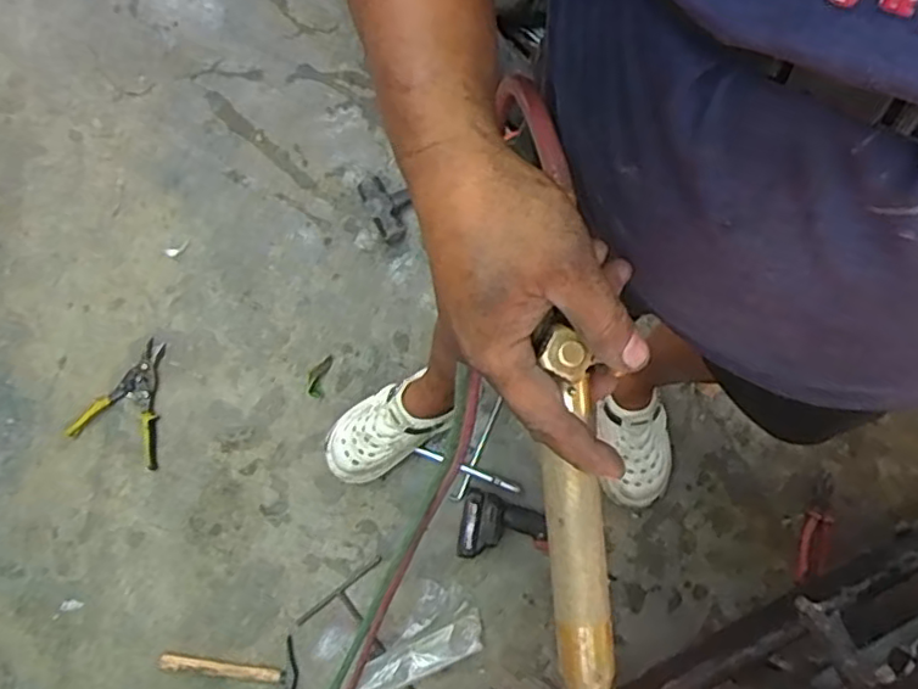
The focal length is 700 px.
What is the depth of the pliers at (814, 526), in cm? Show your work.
Opposite edges: (824, 471), (806, 581)
Real size across the view ≈ 19.6 cm
Size in pixels = √((824 - 806)² + (581 - 471)²) = 111 px
Depth = focal length · real size / size in pixels = 700 · 19.6 / 111 = 123.6 cm
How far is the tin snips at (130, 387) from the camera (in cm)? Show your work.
Opposite edges: (152, 336), (152, 470)
Real size across the view ≈ 25.1 cm
Size in pixels = 470 - 336 = 134 px
Depth = focal length · real size / size in pixels = 700 · 25.1 / 134 = 131.1 cm
